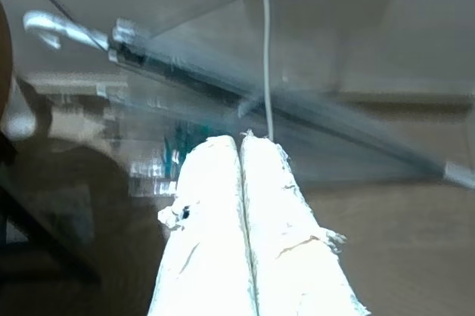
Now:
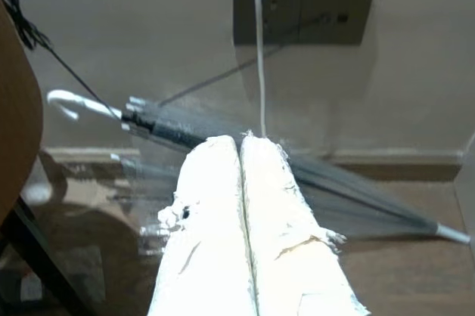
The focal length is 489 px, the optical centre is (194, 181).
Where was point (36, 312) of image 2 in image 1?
[24, 253]
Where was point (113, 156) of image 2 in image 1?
[100, 93]
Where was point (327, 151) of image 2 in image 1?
[332, 88]
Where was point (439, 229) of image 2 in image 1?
[445, 174]
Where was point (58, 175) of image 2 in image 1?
[42, 106]
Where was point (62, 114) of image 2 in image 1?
[41, 42]
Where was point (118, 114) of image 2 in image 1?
[104, 45]
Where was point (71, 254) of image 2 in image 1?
[57, 193]
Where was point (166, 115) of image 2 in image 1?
[157, 48]
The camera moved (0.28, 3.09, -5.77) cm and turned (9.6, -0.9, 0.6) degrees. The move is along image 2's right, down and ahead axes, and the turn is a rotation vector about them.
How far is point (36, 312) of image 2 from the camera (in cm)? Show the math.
Same point in image 1: (24, 253)
Lens distortion: small
Corrected for the turn = (24, 253) rotated by (-9.6, 0.9, -0.6) degrees = (27, 341)
Shift in y = 341 - 312 = 29 px
Pixels from centre = 341 - 181 = 160 px
Depth = (focal length * move down - pixels from centre * move ahead) / shift = (489 * 3.09 - 160 * (-5.77)) / 29 = (1511.01 - (-923.2)) / 29 = 2434.21 / 29 = 83.9 cm
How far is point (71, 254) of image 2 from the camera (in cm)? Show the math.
Same point in image 1: (57, 193)
Lens distortion: small
Corrected for the turn = (57, 193) rotated by (-9.6, 0.9, -0.6) degrees = (63, 277)
Shift in y = 277 - 254 = 23 px
Pixels from centre = 277 - 181 = 96 px
Depth = (focal length * move down - pixels from centre * move ahead) / shift = (489 * 3.09 - 96 * (-5.77)) / 23 = (1511.01 - (-553.92)) / 23 = 2064.93 / 23 = 89.8 cm
